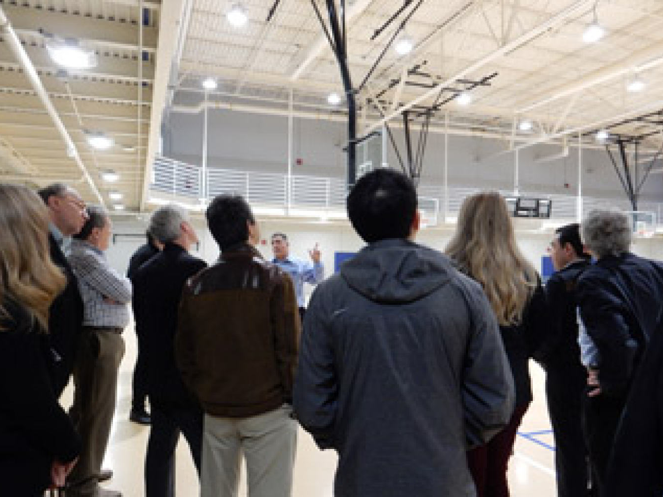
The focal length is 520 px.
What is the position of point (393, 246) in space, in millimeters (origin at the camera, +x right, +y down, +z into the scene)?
(173, -6, 1449)

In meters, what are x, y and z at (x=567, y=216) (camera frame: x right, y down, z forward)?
(8.98, -1.23, 19.89)

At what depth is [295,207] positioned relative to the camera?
54.3 feet

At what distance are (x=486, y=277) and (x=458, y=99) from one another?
39.5 ft

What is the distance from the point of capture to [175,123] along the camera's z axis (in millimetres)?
17351

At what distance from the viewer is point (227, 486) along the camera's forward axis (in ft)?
7.35

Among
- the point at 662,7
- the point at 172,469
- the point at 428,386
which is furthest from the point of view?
the point at 662,7

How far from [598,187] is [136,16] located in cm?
2269

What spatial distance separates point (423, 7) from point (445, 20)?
2.71 feet

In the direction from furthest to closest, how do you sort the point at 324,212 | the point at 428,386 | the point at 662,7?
the point at 324,212
the point at 662,7
the point at 428,386

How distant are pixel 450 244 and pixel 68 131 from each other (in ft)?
23.4

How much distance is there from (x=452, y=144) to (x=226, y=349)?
19.9 meters

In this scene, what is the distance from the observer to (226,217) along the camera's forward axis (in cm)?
224

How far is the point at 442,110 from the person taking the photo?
17.5 metres

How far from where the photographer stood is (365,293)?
4.57ft

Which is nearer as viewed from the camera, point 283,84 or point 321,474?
point 321,474

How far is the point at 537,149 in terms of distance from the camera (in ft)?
71.6

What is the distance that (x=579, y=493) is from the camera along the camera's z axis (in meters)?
2.67

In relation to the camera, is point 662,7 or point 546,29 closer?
point 546,29

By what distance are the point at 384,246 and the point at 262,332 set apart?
891mm

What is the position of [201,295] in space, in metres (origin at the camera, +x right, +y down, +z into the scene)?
(-0.54, 0.20, 2.17)

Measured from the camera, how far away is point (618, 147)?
21.0m

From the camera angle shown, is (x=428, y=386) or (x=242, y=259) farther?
(x=242, y=259)
